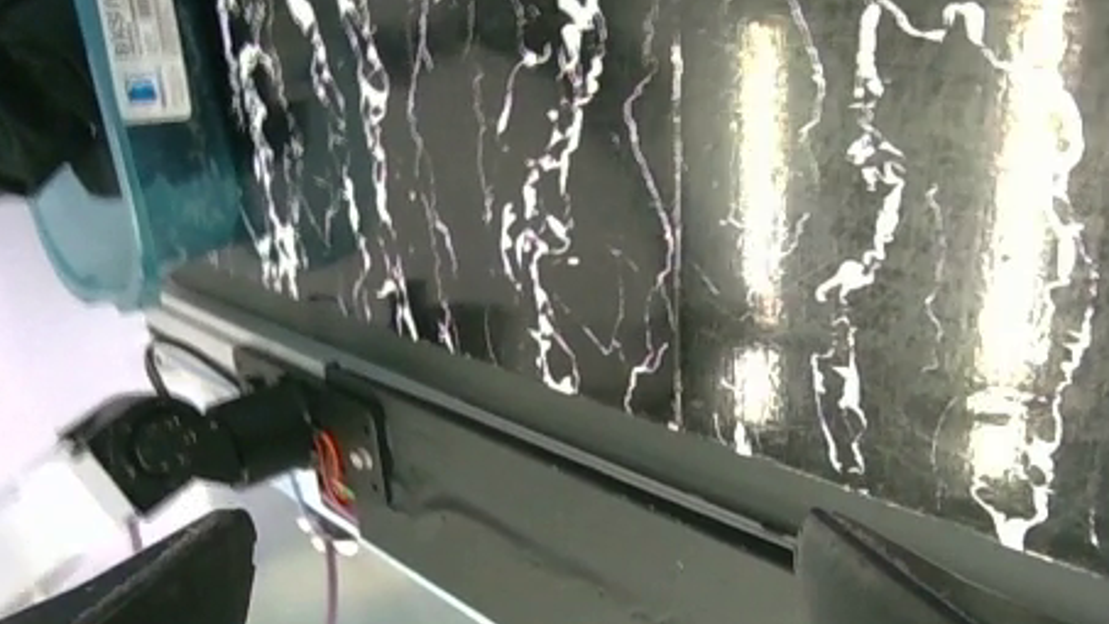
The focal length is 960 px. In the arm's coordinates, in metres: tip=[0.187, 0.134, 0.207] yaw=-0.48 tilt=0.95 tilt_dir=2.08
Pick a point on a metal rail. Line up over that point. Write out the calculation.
Metal rail: pixel (549, 534)
Where the gripper would land: (1059, 280)
Gap right in the image ≈ -0.218 m
Gap up in the image ≈ -0.183 m
Image right, in the arm's axes = (cos(yaw), sin(yaw)) = (cos(-0.48), sin(-0.48)) = (0.887, -0.462)
Image up, in the arm's axes = (-sin(yaw), cos(yaw)) = (0.462, 0.887)
Move = gap right × image right + gap up × image up = -0.218 × (0.887, -0.462) + (-0.183) × (0.462, 0.887) = (-0.278, -0.062) m
Target = tip + move = (0.187, 0.134) + (-0.278, -0.062) = (-0.091, 0.072) m
Distance to move = √((-0.278)² + (-0.062)²) = 0.285 m
Lined up to begin with (within 0.02 m)? 0.285 ≥ 0.02, so no
